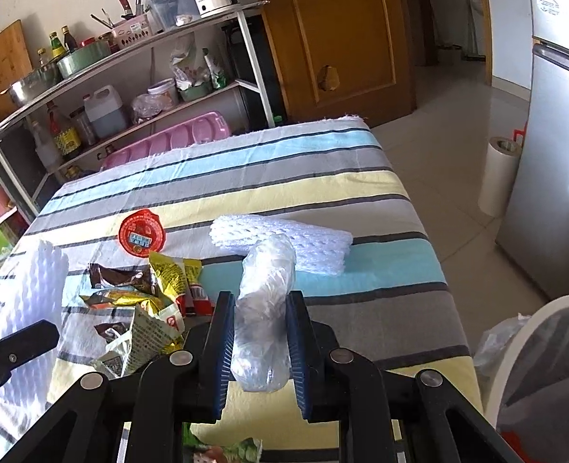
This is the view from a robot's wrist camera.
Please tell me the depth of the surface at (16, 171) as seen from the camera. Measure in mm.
746
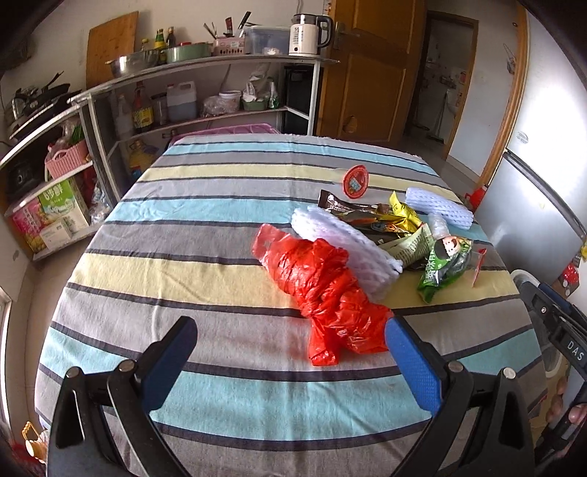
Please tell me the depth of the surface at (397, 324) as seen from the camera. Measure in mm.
95
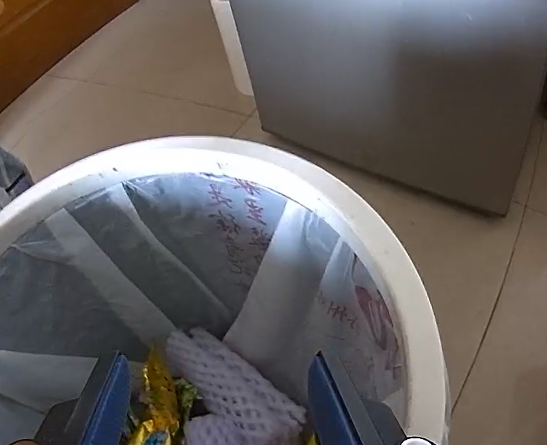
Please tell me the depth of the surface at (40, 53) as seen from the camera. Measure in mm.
1261
